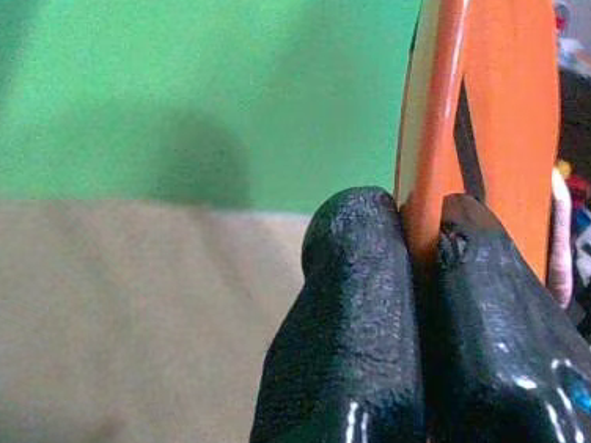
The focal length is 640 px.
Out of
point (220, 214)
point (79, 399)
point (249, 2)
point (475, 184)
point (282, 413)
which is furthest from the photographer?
point (220, 214)

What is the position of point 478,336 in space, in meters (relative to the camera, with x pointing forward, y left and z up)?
(0.063, -0.018, -0.011)

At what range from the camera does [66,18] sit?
33.0 cm

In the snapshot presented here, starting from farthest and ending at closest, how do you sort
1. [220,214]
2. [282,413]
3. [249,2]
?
[220,214] → [249,2] → [282,413]

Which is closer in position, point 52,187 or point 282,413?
point 282,413

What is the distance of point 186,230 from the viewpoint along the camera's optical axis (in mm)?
442

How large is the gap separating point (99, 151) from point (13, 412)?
0.548 feet

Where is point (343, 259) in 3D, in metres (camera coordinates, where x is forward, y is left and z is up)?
(0.071, -0.005, -0.004)

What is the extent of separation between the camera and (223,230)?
46.6 cm

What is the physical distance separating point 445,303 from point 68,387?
0.268 m

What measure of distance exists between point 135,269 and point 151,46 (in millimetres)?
130

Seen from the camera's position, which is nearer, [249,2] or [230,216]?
[249,2]

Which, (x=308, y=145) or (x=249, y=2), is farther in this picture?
(x=308, y=145)

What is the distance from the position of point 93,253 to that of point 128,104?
89mm

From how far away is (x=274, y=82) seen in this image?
0.435 meters

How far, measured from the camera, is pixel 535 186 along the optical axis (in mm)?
209

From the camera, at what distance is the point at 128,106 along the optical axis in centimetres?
38.5

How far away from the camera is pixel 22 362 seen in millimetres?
302

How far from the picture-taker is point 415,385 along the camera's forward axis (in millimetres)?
62

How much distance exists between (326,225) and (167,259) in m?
0.341

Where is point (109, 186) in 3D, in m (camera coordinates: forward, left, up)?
(0.418, 0.117, 0.023)

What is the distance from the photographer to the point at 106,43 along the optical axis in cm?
35.0
